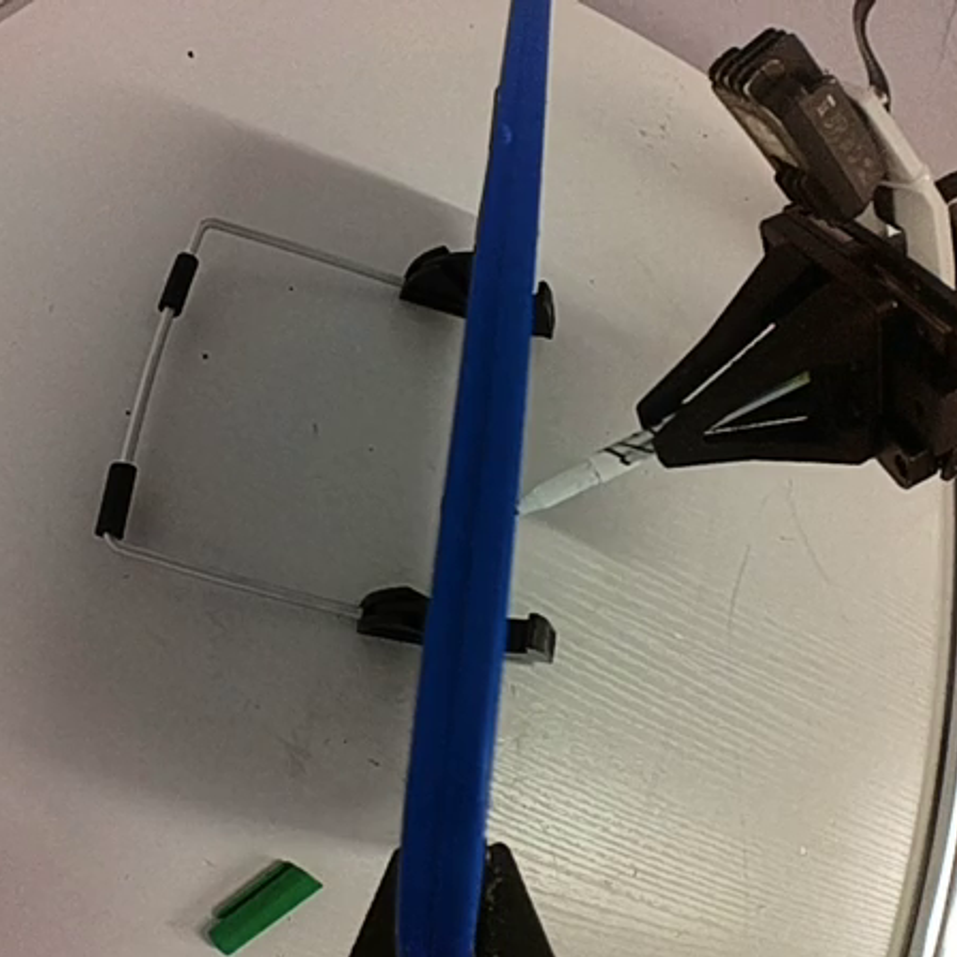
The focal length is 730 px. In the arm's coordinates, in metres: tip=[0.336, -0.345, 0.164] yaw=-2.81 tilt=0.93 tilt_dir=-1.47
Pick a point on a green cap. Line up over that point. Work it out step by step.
Green cap: pixel (265, 904)
Spot straight below the gripper: (323, 841)
Error right in the picture ≈ -0.020 m
Error up in the picture ≈ -0.024 m
Picture right, in the arm's axes = (cos(yaw), sin(yaw)) = (cos(-2.81), sin(-2.81)) = (-0.946, -0.326)
Picture up, in the arm's axes = (-sin(yaw), cos(yaw)) = (0.326, -0.946)
Move = error right × picture right + error up × picture up = -0.020 × (-0.946, -0.326) + (-0.024) × (0.326, -0.946) = (0.011, 0.029) m
Target = tip + move = (0.336, -0.345) + (0.011, 0.029) = (0.347, -0.316) m
Distance to move = √(0.011² + 0.029²) = 0.031 m
Already lined up (within 0.02 m)? 0.031 ≥ 0.02, so no
